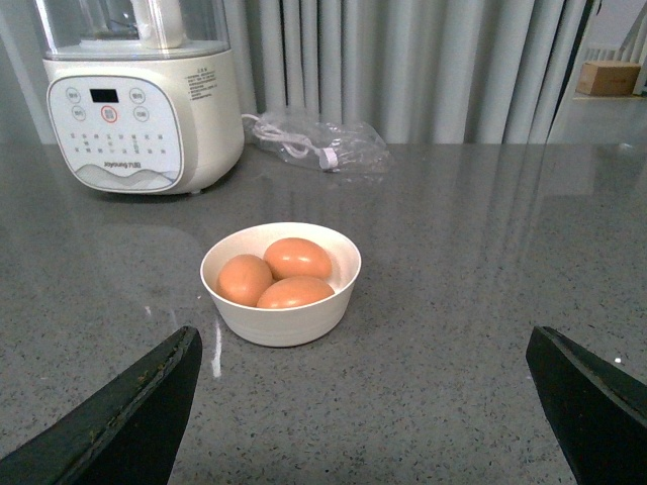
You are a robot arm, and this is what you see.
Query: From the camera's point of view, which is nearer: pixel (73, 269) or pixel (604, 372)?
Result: pixel (604, 372)
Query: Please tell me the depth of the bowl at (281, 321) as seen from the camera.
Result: approximately 0.258m
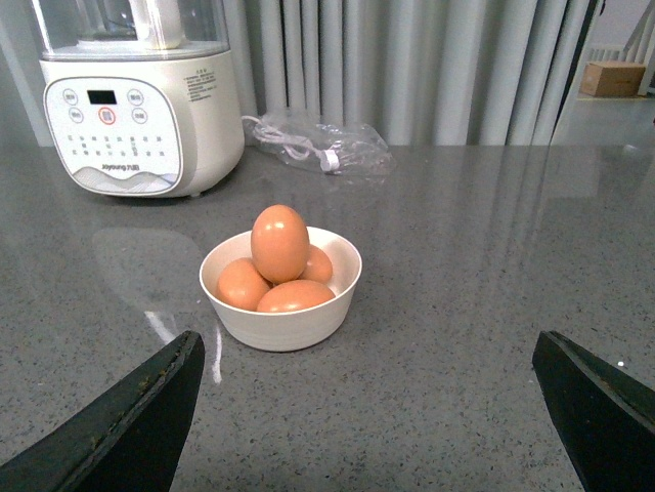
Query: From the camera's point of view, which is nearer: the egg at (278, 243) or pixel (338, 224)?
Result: the egg at (278, 243)
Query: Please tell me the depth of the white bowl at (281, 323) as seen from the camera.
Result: approximately 0.257m
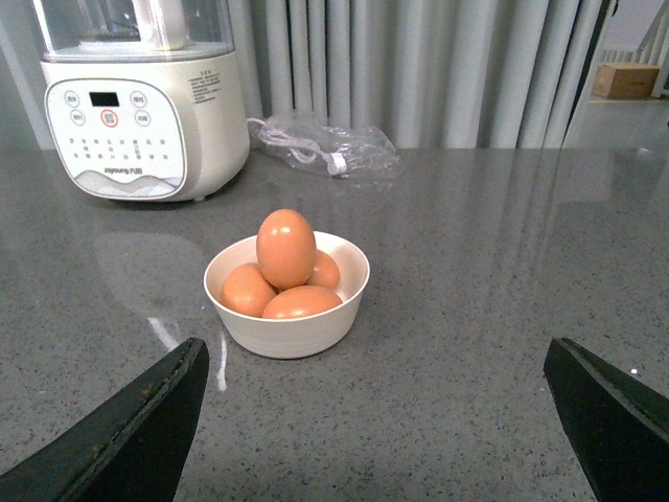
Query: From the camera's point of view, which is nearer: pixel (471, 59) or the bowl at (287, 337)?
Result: the bowl at (287, 337)
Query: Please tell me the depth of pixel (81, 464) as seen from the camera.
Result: approximately 0.062m
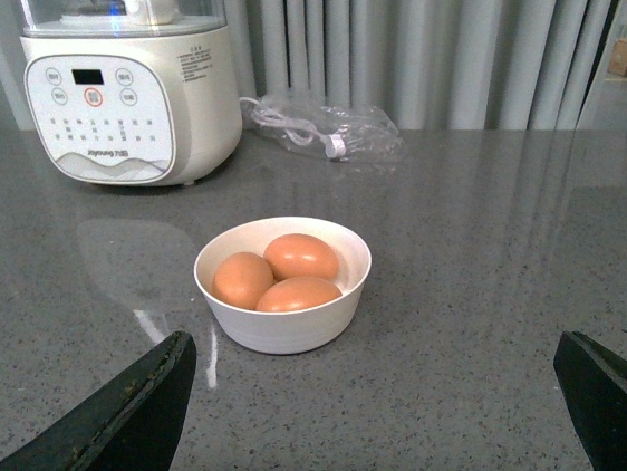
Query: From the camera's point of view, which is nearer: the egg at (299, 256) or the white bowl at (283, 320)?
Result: the white bowl
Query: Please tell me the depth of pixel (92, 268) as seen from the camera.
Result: approximately 0.384m
